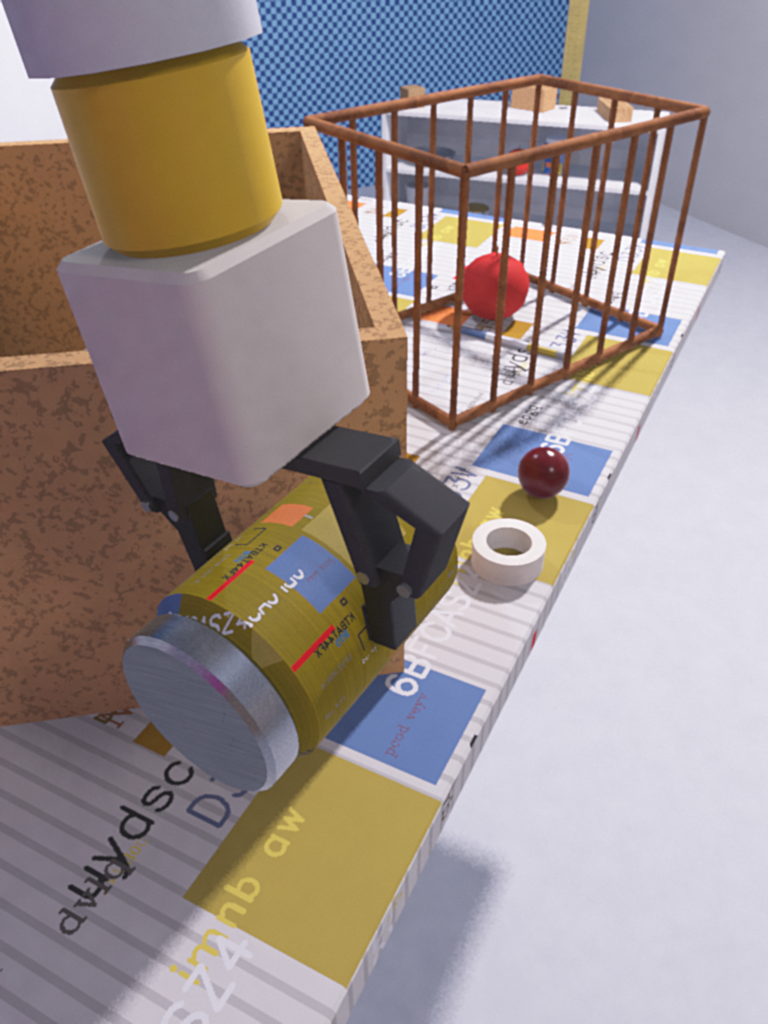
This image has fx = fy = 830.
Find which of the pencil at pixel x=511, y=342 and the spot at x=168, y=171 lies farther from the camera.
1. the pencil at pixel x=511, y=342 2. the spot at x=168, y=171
1
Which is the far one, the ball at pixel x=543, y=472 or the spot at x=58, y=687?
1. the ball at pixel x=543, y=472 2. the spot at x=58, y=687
1
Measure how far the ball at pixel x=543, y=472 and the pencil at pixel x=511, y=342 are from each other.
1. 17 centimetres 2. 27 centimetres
2
